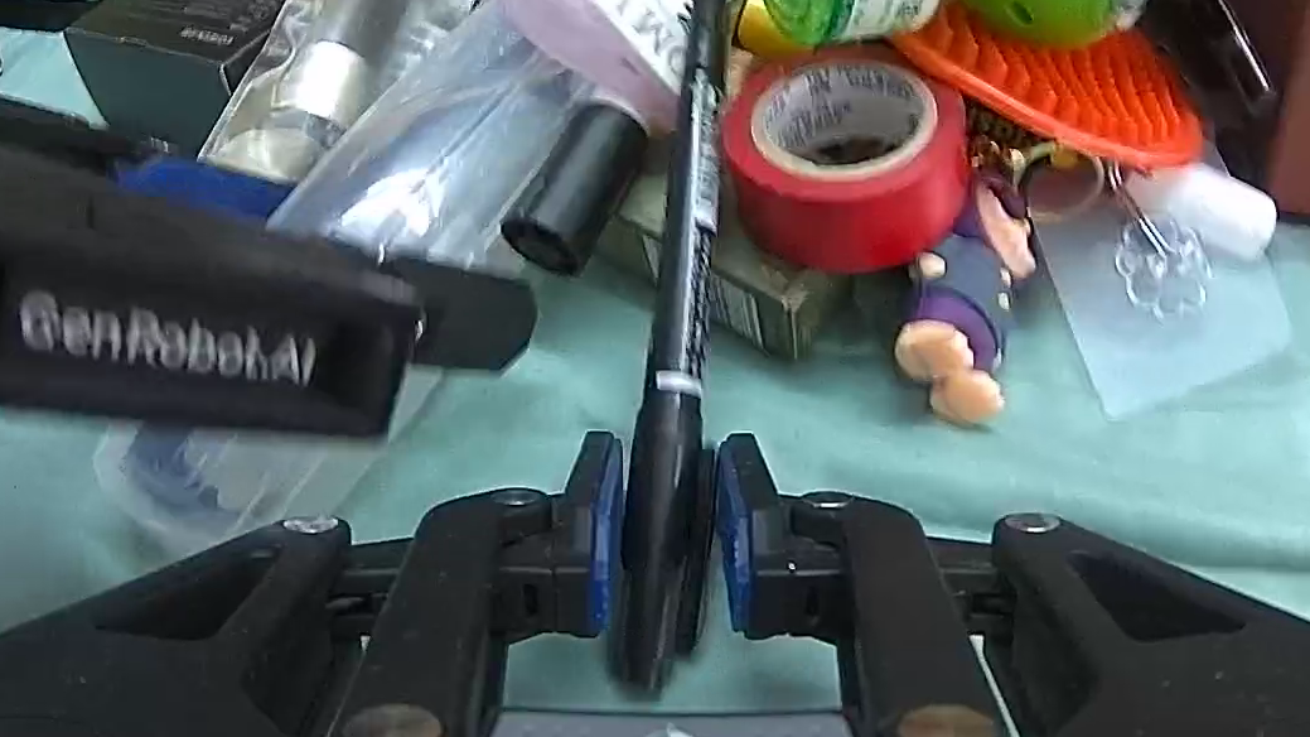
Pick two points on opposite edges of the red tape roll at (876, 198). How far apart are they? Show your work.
Actual size ≈ 4.5 cm
Edges: (730, 172), (966, 151)
Size in the image = √((966 - 730)² + (172 - 151)²) = 237 px
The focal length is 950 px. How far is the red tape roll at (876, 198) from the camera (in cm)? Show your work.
Distance = focal length × actual size / size in the image = 950 × 4.5 / 237 = 18.0 cm
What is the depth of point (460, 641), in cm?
6.8
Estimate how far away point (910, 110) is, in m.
0.18
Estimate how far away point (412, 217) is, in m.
0.19
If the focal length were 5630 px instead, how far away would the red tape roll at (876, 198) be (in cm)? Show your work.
Distance = focal length × actual size / size in the image = 5630 × 4.5 / 237 = 106.9 cm
